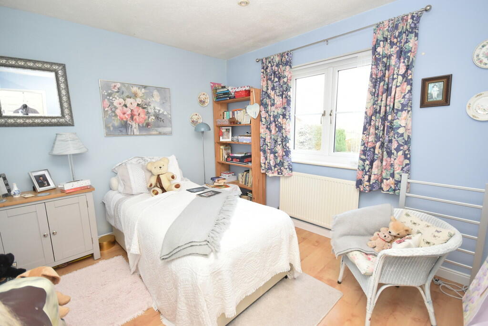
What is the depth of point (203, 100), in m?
3.241
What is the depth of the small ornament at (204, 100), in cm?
325.4
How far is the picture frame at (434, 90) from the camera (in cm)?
176.3
